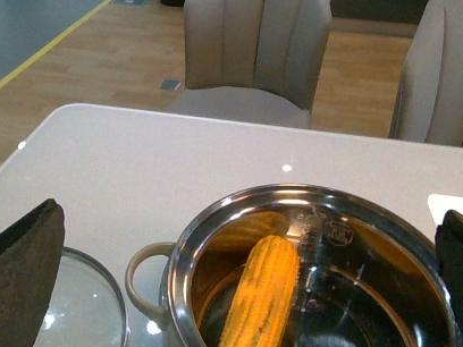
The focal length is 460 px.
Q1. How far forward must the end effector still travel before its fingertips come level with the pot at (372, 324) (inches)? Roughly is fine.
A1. Looks like 8 in.

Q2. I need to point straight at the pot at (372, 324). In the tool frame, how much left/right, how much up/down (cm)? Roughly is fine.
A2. Go 15 cm right and 30 cm down.

